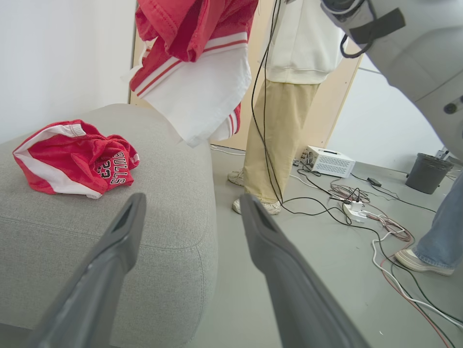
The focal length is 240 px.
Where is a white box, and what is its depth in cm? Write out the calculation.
Pixel: (329, 160)
Endpoints: (306, 156), (352, 169)
Apparent span = sqrt((352 - 306)^2 + (169 - 156)^2) = 48 px
Physical span: about 40.2 cm
Depth = focal length * physical span / apparent span = 240 * 40.2 / 48 = 201.0 cm
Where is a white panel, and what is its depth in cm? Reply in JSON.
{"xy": [197, 71], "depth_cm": 29.6}
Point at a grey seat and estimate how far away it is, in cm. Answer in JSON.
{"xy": [32, 226], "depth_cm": 37.2}
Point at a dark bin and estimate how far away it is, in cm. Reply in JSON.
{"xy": [428, 173], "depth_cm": 211.0}
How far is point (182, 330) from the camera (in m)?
0.440
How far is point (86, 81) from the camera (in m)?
1.217
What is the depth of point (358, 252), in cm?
107.3
